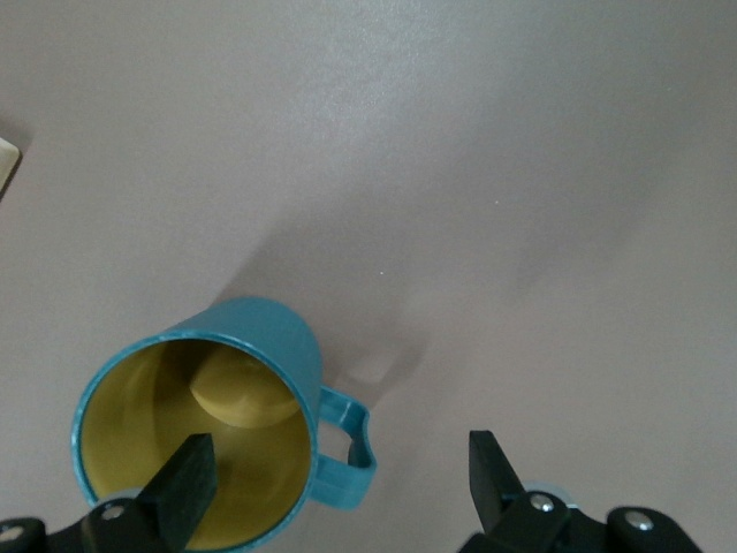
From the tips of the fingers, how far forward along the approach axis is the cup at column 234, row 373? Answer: Approximately 62 mm.
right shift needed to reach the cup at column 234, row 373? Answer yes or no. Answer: No.
